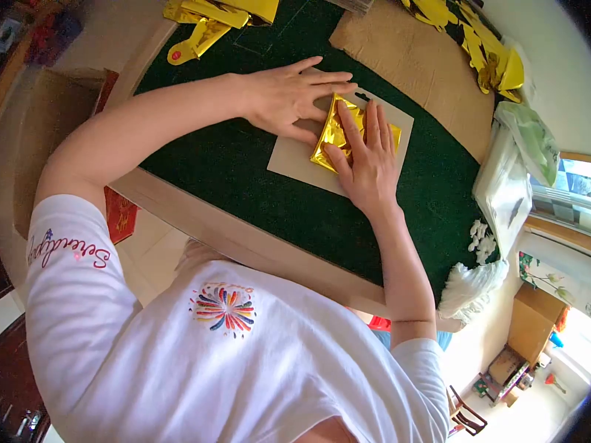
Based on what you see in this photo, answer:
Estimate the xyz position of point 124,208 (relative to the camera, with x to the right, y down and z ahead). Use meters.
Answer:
(-0.438, -0.031, 0.460)

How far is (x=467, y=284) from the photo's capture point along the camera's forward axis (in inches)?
13.83

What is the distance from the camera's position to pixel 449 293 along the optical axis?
1.213ft

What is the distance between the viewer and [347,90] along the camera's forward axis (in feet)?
0.897

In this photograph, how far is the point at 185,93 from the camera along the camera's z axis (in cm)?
19.8

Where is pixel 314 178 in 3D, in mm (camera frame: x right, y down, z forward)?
(25, -57, 295)

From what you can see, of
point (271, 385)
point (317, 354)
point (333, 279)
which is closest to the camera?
point (271, 385)

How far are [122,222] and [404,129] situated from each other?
661mm

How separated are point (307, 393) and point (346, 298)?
0.195 metres

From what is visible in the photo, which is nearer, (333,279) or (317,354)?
(317,354)

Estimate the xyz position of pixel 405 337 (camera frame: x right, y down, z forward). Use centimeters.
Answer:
(17.7, 18.5, 29.7)

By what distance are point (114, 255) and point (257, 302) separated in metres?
0.150

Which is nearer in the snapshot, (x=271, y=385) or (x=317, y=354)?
(x=271, y=385)

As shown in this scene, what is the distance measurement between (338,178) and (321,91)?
12.0 centimetres

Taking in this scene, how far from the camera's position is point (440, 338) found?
72.5cm

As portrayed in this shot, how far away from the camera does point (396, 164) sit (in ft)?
0.996

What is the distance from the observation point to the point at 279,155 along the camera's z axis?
0.285 m

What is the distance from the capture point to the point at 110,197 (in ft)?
1.321

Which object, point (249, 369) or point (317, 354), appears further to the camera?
point (317, 354)

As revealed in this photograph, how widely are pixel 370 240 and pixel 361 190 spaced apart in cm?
9.7

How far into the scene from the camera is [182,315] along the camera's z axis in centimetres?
15.7

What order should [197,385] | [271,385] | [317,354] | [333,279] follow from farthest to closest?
[333,279] → [317,354] → [271,385] → [197,385]

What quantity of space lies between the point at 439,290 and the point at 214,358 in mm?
454
